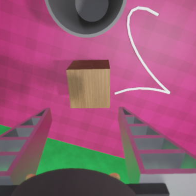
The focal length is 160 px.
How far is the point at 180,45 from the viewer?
256mm

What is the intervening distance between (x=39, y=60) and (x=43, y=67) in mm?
13

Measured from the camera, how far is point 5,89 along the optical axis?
0.30 metres

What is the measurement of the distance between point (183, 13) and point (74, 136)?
28.6 cm

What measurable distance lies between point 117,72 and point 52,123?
0.17 m

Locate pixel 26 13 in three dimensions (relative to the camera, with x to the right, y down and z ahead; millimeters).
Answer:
(-107, -128, 242)

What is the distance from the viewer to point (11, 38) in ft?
0.85

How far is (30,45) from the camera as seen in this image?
26.2cm

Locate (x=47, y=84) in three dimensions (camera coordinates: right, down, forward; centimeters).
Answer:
(-9.1, -2.4, 29.0)

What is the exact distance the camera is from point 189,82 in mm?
281

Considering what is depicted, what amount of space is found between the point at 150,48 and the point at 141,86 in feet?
0.21

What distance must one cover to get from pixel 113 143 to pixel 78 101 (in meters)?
0.15

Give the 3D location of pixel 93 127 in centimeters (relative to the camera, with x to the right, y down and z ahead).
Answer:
(-1.0, 6.1, 32.8)

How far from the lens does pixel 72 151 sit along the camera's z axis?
0.80 meters

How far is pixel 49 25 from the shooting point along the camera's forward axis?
0.25m

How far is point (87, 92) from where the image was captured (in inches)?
9.07

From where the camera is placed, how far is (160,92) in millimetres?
291
